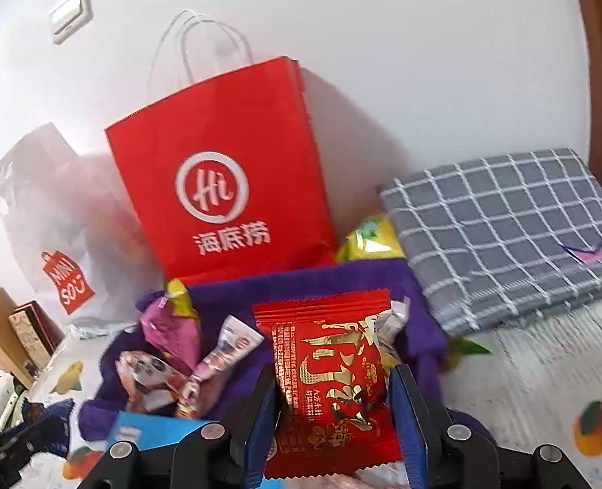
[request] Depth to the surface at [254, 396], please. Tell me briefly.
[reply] The surface at [254, 396] has a depth from the camera of 9.1 centimeters.
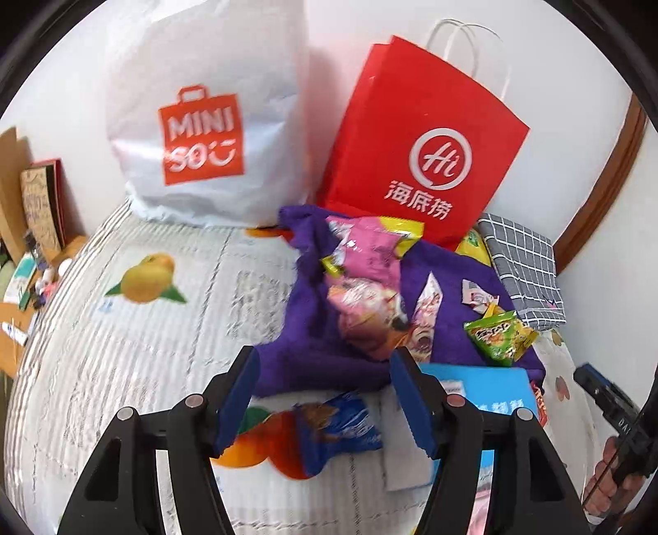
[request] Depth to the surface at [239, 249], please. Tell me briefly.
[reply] The surface at [239, 249] has a depth from the camera of 26.5 centimeters.
